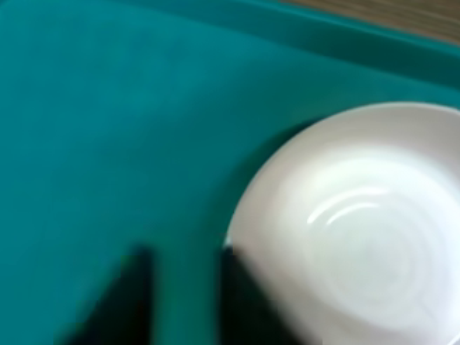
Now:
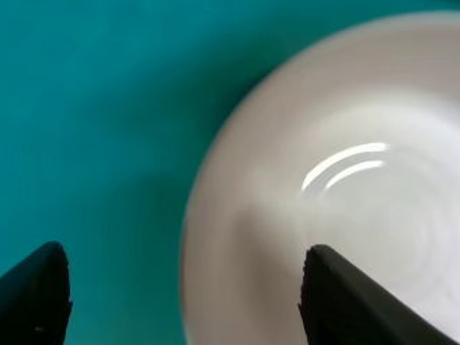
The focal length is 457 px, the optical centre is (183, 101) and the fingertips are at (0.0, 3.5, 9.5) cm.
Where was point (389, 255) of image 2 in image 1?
[377, 276]
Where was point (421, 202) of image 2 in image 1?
[404, 235]
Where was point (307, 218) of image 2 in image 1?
[314, 245]
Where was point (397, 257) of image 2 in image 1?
[384, 278]
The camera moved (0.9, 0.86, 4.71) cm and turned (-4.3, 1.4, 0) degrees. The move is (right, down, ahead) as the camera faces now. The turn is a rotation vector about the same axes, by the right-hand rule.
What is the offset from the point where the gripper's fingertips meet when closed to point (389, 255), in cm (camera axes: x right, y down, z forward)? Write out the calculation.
In image 1: (377, 276)
Lens distortion: small
Corrected for the turn = (377, 276) rotated by (4.3, -1.4, 0) degrees = (359, 236)
Disparity in x = 359 - 389 = -30 px
Pixels from centre = 359 - 183 = 176 px
Depth = (focal length * move right - pixels from centre * move ahead) / disparity = (457 * 0.9 - 176 * 4.71) / (-30) = (411.3 - 828.96) / (-30) = -417.66 / (-30) = 13.9 cm
Right of the camera = (x - centre x) * depth / focal length = (389 - 183) * 13.9 / 457 = 6.3 cm
Down from the camera = (y - centre y) * depth / focal length = (255 - 101) * 13.9 / 457 = 4.7 cm
Offset = (right, down, depth) - fingertips = (6.3, 4.7, 13.9) - (0.0, 3.5, 9.5) = (6.3, 1.2, 4.4) cm
Between the fingers? no
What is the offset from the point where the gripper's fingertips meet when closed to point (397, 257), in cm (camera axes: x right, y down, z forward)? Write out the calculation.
In image 1: (384, 278)
Lens distortion: small
Corrected for the turn = (384, 278) rotated by (4.3, -1.4, 0) degrees = (366, 238)
Disparity in x = 366 - 397 = -31 px
Pixels from centre = 366 - 183 = 183 px
Depth = (focal length * move right - pixels from centre * move ahead) / disparity = (457 * 0.9 - 183 * 4.71) / (-31) = (411.3 - 861.93) / (-31) = -450.63 / (-31) = 14.5 cm
Right of the camera = (x - centre x) * depth / focal length = (397 - 183) * 14.5 / 457 = 6.8 cm
Down from the camera = (y - centre y) * depth / focal length = (257 - 101) * 14.5 / 457 = 4.9 cm
Offset = (right, down, depth) - fingertips = (6.8, 4.9, 14.5) - (0.0, 3.5, 9.5) = (6.8, 1.4, 5.0) cm
Between the fingers? no
